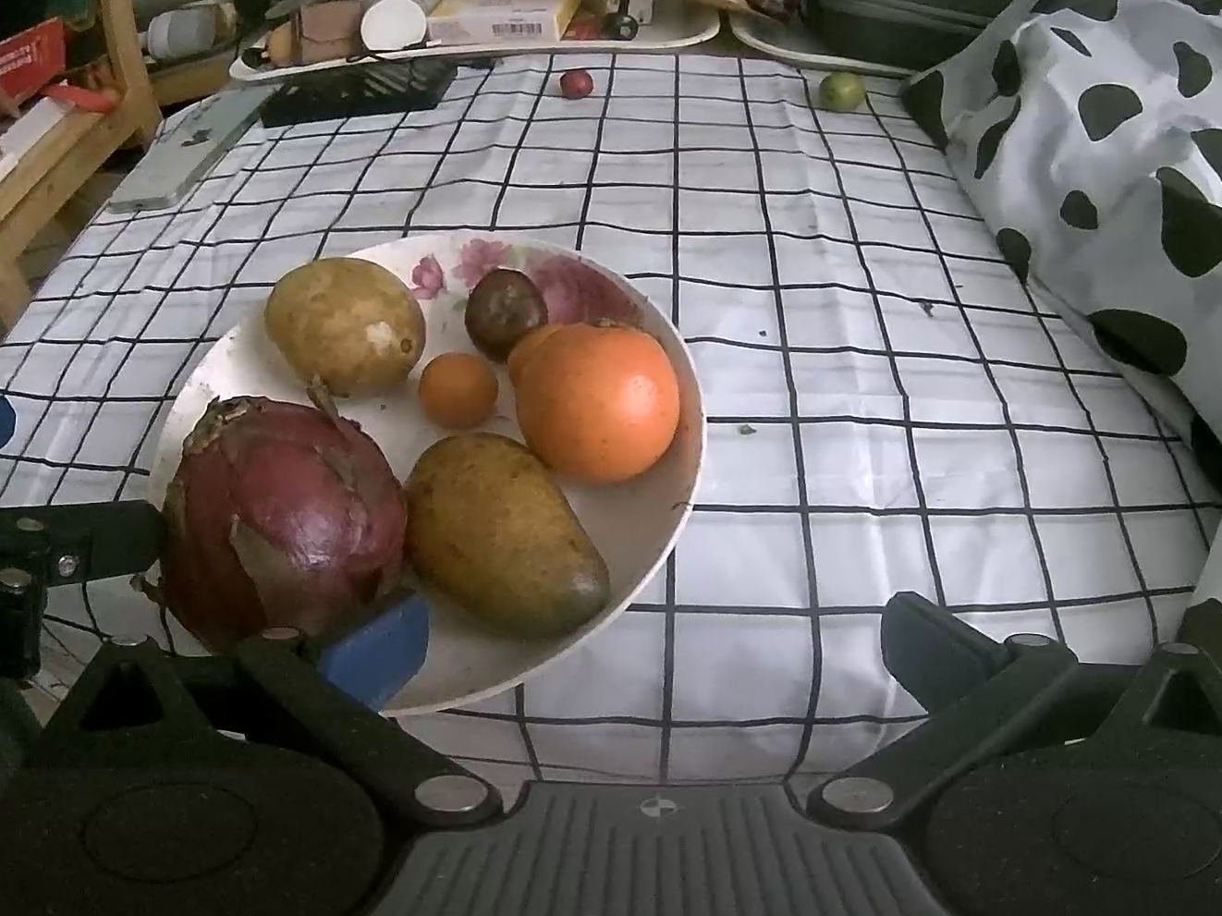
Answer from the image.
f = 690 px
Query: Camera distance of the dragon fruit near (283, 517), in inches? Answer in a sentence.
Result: The dragon fruit near (283, 517) is at a depth of 5.8 inches.
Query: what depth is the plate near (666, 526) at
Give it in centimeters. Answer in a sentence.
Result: The distance from the camera to the plate near (666, 526) is 19.7 centimeters.
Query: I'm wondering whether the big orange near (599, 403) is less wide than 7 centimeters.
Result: Yes
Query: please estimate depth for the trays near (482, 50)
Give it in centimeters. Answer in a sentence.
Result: The trays near (482, 50) has a depth from the camera of 44.7 centimeters.
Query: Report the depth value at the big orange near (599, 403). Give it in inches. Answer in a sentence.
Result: The big orange near (599, 403) sits 7.9 inches from the camera.
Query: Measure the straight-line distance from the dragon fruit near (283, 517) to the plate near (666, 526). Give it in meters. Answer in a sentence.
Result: From the dragon fruit near (283, 517) to the plate near (666, 526) it is 0.105 meters.
